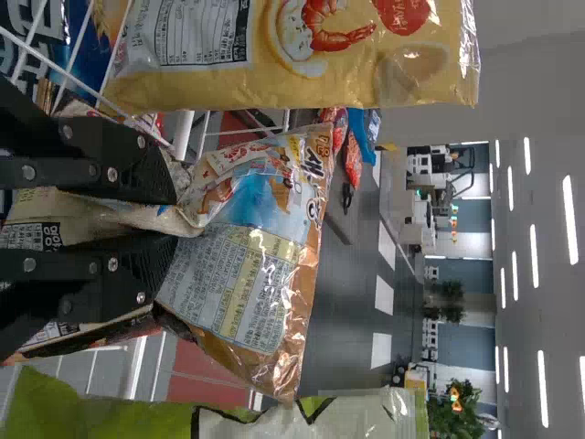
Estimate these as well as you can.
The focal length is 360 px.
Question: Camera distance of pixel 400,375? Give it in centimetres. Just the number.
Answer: 630.6

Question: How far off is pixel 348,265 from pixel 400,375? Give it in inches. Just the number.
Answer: 136.0

